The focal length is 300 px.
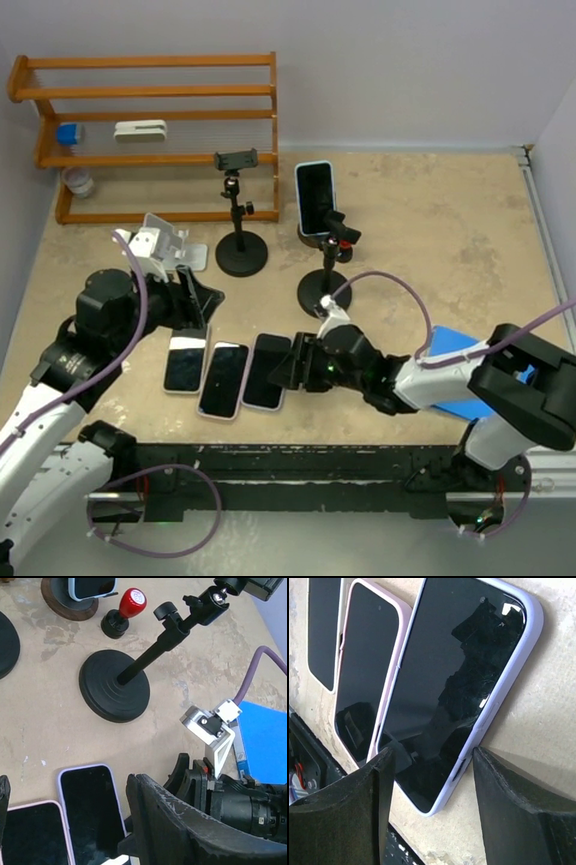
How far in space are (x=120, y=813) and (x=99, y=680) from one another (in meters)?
0.180

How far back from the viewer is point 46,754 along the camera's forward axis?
348 millimetres

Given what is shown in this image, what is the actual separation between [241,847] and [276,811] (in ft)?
0.897

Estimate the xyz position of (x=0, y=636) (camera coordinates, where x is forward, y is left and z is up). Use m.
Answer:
(0.344, 0.176, 0.105)

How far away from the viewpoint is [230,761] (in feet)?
1.741

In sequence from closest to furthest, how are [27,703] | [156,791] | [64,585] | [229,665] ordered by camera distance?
[156,791], [27,703], [64,585], [229,665]

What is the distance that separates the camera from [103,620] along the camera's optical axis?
463mm

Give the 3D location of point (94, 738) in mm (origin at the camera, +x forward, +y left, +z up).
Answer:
(394, 65, -23)

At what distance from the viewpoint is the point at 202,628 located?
616 mm

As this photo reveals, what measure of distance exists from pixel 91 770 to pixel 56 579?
11.38 inches

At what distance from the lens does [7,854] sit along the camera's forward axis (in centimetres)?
27.8

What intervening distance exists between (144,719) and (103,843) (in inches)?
7.49

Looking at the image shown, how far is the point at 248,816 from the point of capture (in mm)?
304

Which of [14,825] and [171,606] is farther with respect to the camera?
[171,606]

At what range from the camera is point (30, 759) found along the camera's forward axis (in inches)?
13.15

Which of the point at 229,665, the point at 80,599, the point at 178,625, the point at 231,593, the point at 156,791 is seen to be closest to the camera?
the point at 156,791

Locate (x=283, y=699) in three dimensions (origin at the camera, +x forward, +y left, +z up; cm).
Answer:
(68.7, -28.9, 4.6)

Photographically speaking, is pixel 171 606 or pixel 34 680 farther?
pixel 34 680

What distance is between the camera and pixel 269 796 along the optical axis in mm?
313

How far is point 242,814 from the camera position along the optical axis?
0.997 feet

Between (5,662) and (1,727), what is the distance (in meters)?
0.081

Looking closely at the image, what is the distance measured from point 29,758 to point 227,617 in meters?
0.533

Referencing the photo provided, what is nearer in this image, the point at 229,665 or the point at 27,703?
the point at 27,703
